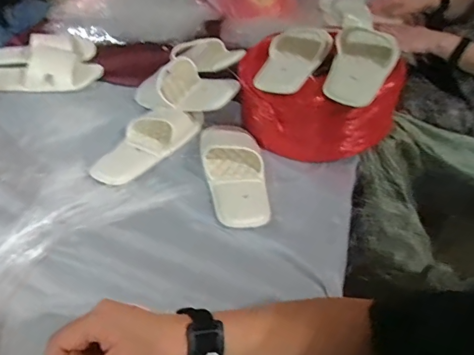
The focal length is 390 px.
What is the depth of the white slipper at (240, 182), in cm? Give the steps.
Opposite edges: (222, 125), (249, 228)
Real size across the view ≈ 17.9 cm
Apparent size = √((249 − 222)² + (228 − 125)²) = 106 px
Distance from the camera = focal length × real size / apparent size = 390 × 17.9 / 106 = 65.9 cm
